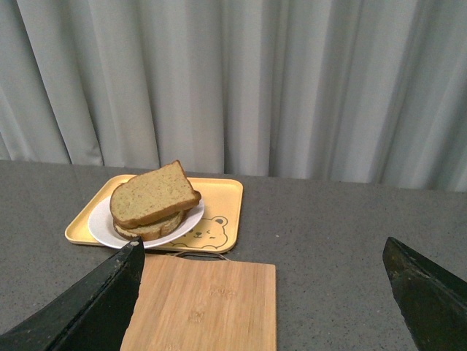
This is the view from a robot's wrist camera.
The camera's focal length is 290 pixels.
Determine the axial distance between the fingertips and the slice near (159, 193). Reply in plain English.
33.9 cm or so.
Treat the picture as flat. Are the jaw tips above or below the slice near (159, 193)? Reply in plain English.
The jaw tips appear below the slice near (159, 193) in the picture.
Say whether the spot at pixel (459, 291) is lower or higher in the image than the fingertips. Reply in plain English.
The spot at pixel (459, 291) is lower in the image.
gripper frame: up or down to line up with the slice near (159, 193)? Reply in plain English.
You'd move down.
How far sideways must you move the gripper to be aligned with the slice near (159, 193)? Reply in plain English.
Should be 13.5 cm left.
